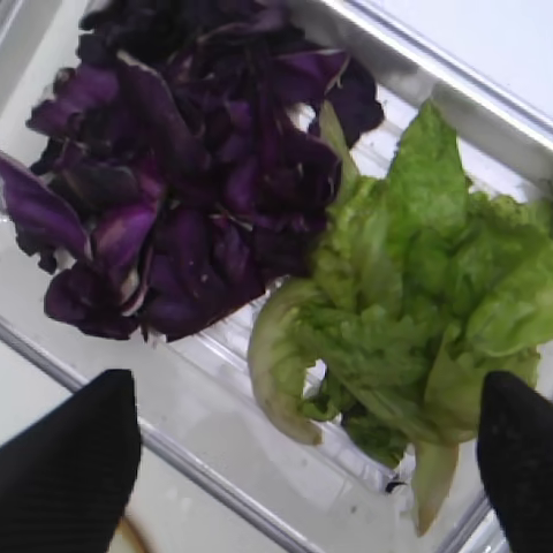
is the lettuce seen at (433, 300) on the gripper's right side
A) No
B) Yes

B)

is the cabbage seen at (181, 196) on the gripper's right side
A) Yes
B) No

B)

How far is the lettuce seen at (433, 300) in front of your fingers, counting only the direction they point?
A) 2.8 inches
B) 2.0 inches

B)

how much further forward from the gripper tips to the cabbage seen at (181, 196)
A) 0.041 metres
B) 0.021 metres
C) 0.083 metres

C)

